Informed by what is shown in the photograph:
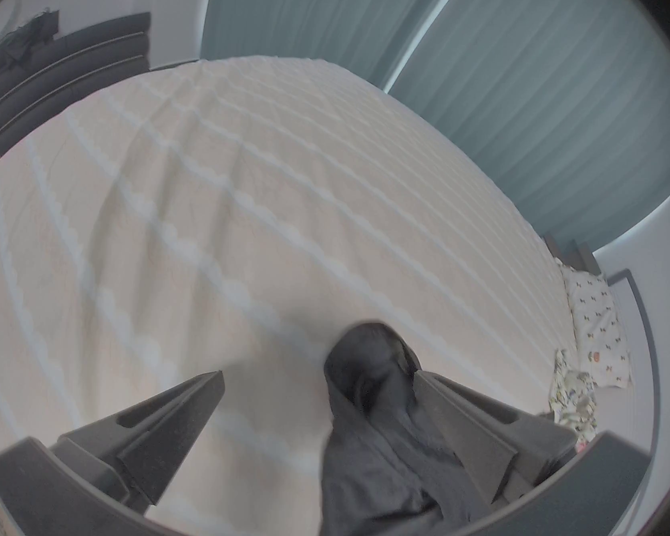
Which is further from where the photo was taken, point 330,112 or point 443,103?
point 443,103

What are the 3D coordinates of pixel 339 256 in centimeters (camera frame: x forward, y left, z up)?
(20.5, -0.4, 1.2)

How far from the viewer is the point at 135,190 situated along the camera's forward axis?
13.7cm

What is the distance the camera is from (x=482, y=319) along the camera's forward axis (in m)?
0.271

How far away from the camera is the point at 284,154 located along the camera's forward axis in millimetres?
246

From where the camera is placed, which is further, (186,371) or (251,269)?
(251,269)

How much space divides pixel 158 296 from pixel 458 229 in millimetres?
439

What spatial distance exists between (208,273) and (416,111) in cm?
137.9

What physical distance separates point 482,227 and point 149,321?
0.586 m

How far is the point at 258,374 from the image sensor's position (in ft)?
0.422

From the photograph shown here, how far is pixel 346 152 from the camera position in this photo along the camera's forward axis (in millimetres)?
310

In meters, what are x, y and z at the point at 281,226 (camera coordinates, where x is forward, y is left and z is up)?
(0.192, 0.050, 0.040)

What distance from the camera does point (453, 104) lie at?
2.900ft

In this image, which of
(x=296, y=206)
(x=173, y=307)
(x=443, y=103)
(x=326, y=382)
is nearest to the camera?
(x=173, y=307)

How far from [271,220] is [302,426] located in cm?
17.6

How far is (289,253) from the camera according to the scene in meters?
0.183

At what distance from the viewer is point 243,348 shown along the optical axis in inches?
5.18

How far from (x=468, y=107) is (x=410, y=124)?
2.232 ft

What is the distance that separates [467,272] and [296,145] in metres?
0.322

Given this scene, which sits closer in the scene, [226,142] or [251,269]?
[251,269]

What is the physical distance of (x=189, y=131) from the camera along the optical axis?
0.198 m

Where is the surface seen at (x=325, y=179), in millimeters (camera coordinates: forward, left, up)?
(253, 11, 113)

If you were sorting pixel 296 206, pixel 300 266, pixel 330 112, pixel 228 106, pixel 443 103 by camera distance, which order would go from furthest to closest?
pixel 443 103 → pixel 330 112 → pixel 228 106 → pixel 296 206 → pixel 300 266
